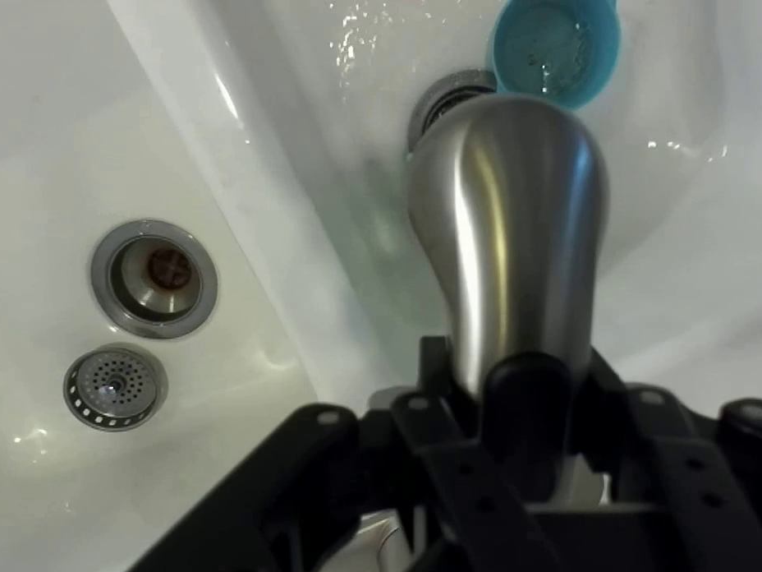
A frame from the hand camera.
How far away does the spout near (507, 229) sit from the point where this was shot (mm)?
Somewhere near 137 millimeters.
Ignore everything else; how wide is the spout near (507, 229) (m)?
Roughly 0.044 meters.
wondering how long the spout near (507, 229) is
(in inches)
I'd put the spout near (507, 229) at 2.6 inches.
